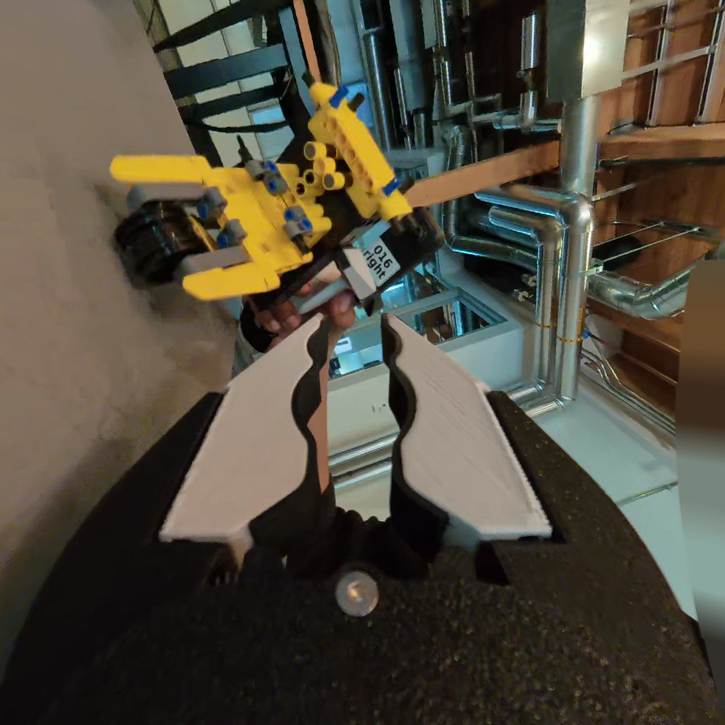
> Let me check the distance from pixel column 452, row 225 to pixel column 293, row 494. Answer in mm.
Roughly 4295mm.
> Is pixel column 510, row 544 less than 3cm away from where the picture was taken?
No.
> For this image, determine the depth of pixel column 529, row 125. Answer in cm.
Roughly 255.8cm from the viewpoint.
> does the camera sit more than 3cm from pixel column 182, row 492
Yes.
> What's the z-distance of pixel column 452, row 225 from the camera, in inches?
I'd estimate 156.3in.
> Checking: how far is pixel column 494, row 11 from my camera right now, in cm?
The depth is 323.8cm.
